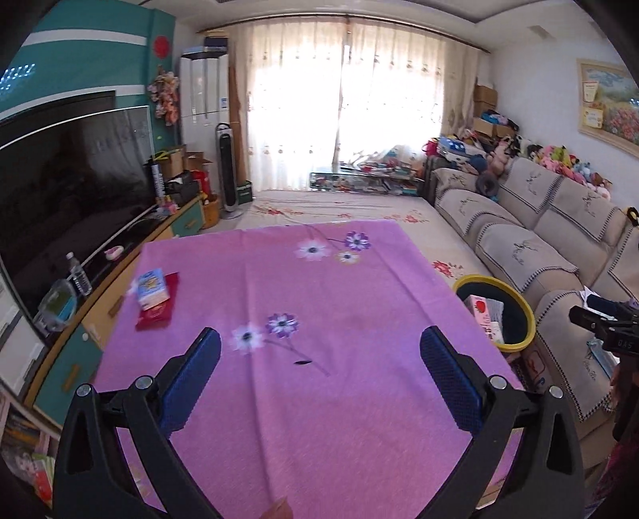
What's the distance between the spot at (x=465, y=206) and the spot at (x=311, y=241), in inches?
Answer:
Best guess: 66.7 inches.
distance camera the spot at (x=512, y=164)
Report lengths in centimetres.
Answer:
Maybe 165.8 centimetres.
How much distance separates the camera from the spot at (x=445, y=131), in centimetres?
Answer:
241.5 centimetres, roughly.
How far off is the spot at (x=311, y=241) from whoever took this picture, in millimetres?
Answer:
Its depth is about 521 millimetres.
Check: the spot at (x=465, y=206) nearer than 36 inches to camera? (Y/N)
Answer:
N
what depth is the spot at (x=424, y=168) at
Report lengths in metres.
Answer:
The depth is 2.563 metres.
